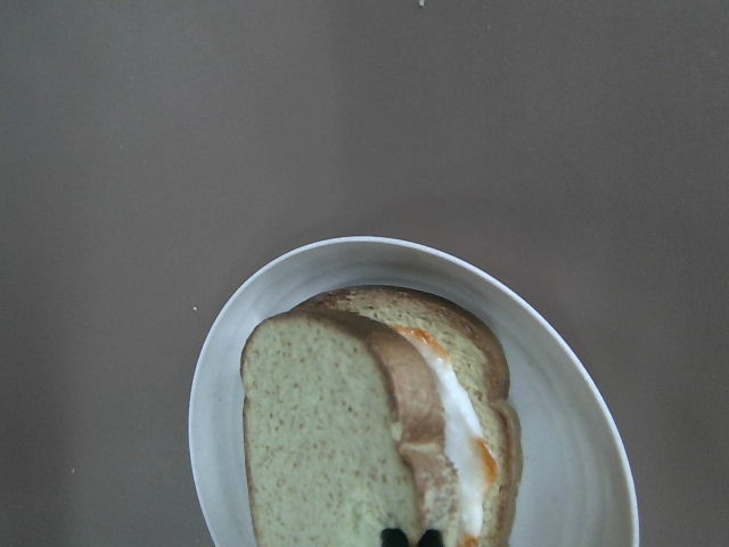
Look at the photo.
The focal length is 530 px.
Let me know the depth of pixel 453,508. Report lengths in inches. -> I'd estimate 6 inches.
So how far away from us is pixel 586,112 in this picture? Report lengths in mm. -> I'd say 190 millimeters.
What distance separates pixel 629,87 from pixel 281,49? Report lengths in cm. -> I get 15 centimeters.
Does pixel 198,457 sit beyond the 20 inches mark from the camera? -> no
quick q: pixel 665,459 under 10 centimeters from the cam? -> no
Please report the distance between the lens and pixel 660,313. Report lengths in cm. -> 18 centimeters.
